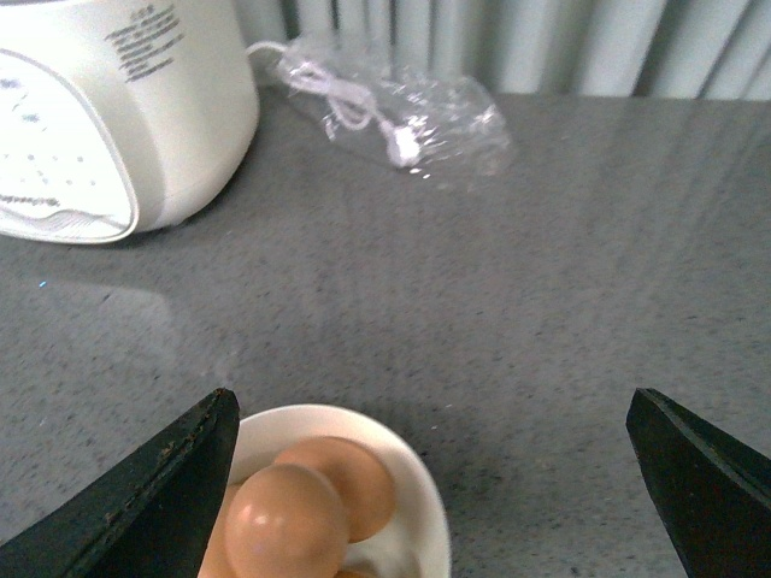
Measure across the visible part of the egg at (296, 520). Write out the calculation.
True span ≈ 4.1 cm
Opposite edges: (227, 520), (346, 520)
Apparent span = 346 - 227 = 119 px
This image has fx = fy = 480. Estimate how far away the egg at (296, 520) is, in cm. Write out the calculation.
Depth = focal length × true span / apparent span = 480 × 4.1 / 119 = 16.5 cm
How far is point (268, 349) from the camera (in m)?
0.296
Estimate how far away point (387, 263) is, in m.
0.348
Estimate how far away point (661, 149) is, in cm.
44.7
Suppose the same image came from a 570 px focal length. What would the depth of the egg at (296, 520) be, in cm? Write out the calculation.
Depth = focal length × true span / apparent span = 570 × 4.1 / 119 = 19.6 cm
